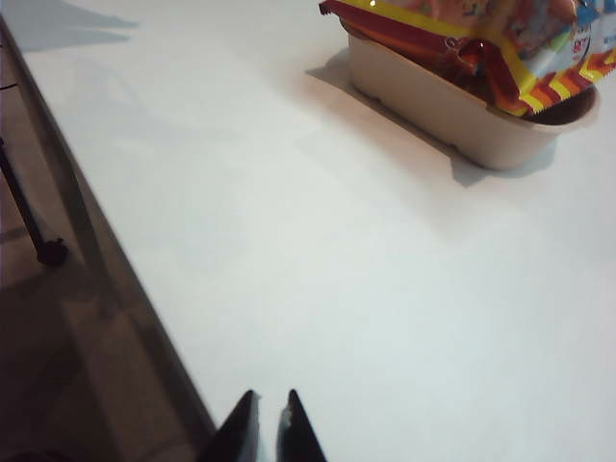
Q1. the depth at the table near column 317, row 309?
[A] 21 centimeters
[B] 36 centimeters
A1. [A] 21 centimeters

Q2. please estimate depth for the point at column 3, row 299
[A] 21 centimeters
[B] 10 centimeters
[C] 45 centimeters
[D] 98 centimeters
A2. [D] 98 centimeters

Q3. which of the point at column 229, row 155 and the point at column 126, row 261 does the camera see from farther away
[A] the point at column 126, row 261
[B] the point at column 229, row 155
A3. [B] the point at column 229, row 155

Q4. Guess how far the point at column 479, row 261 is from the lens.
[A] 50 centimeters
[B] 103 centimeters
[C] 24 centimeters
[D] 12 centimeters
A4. [C] 24 centimeters

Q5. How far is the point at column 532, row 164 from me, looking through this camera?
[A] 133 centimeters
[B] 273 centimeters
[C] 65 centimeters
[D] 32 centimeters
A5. [D] 32 centimeters

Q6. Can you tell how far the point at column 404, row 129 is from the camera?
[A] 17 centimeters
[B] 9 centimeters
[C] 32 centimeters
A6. [C] 32 centimeters

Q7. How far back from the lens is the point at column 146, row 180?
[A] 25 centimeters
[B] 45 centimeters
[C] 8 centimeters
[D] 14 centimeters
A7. [A] 25 centimeters

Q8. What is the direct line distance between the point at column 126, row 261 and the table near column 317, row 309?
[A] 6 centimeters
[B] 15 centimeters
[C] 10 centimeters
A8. [C] 10 centimeters

